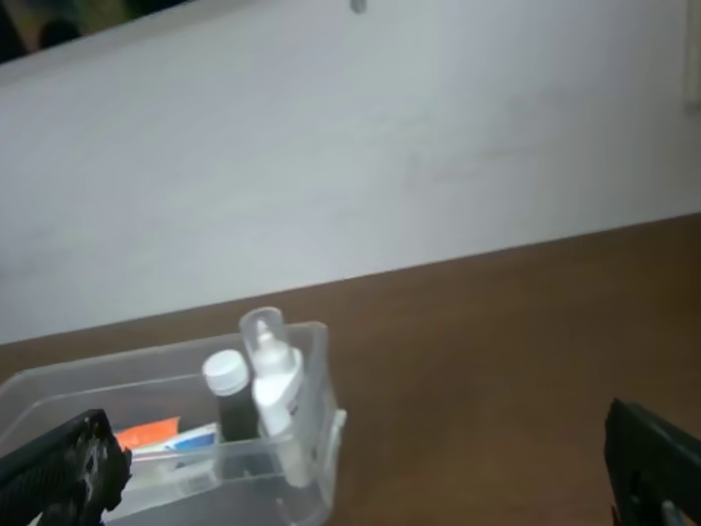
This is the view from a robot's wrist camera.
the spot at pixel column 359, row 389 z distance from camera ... 18.1in
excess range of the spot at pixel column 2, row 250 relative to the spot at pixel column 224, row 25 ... 6.2in
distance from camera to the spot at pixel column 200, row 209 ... 26.3in
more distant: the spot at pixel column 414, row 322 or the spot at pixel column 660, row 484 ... The spot at pixel column 414, row 322
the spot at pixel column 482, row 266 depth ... 24.4in
